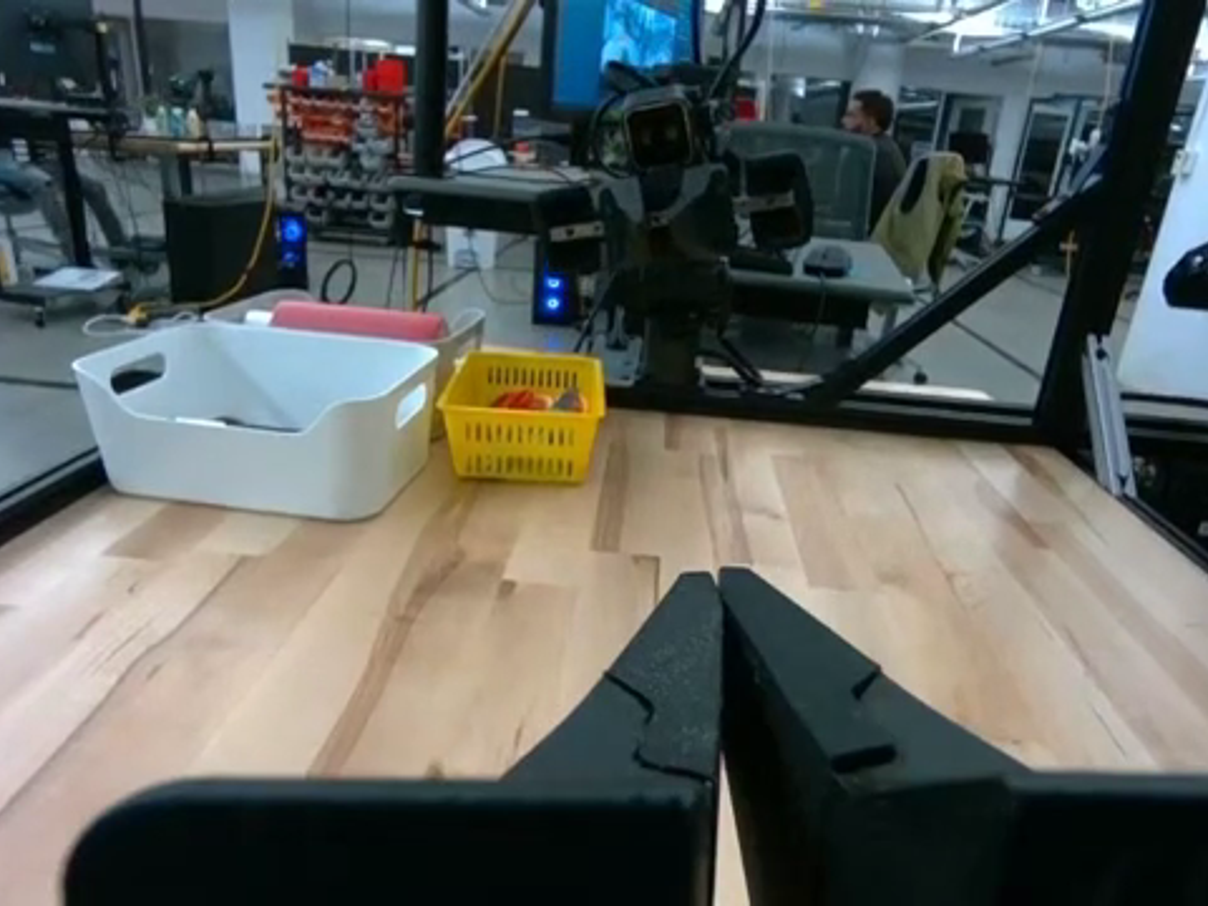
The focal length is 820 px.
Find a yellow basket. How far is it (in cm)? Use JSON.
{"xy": [514, 444], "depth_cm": 56.6}
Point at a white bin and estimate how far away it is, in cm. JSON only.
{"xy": [257, 449], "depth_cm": 48.2}
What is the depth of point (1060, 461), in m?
0.712
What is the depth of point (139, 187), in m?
3.746
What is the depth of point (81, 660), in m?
0.362
